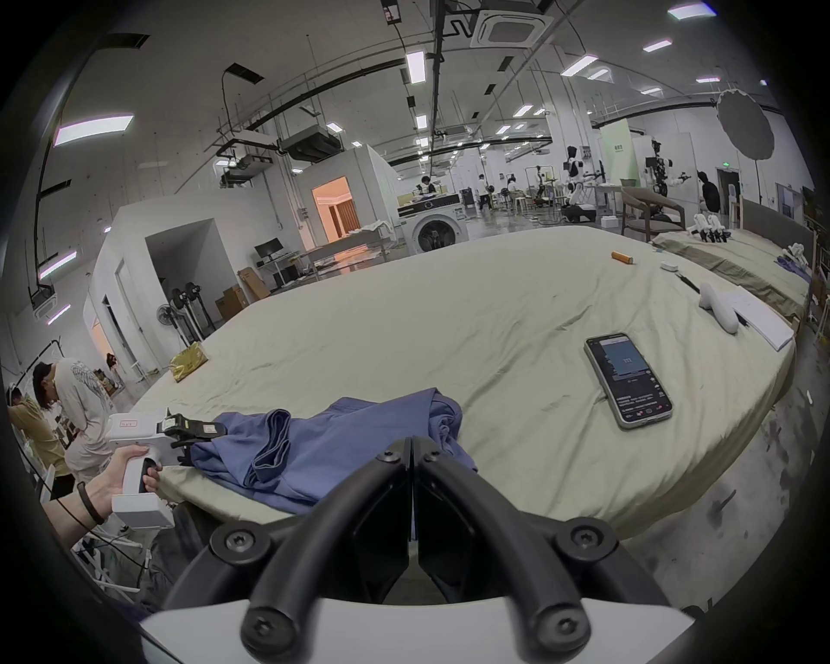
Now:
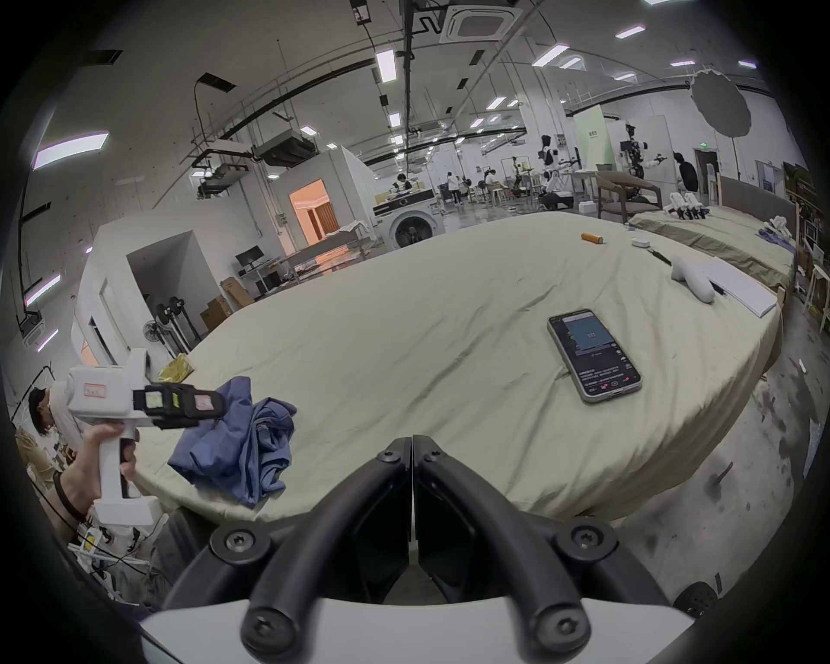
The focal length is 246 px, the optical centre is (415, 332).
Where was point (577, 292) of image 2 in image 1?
[611, 315]
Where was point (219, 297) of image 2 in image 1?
[236, 286]
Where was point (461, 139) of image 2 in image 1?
[485, 145]
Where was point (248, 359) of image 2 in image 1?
[266, 355]
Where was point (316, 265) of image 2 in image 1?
[335, 261]
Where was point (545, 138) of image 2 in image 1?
[571, 149]
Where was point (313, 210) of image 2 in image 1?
[334, 207]
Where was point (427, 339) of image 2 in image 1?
[462, 351]
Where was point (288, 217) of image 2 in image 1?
[309, 212]
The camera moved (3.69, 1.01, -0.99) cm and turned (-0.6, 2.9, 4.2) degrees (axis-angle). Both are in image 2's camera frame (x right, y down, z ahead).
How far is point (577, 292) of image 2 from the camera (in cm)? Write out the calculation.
Same point in image 1: (611, 315)
Lens distortion: too large to triangulate
Estimated depth ≈ 35.2 cm
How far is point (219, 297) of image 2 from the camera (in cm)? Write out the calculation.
Same point in image 1: (236, 286)
Lens distortion: too large to triangulate
Estimated depth ≈ 436.0 cm
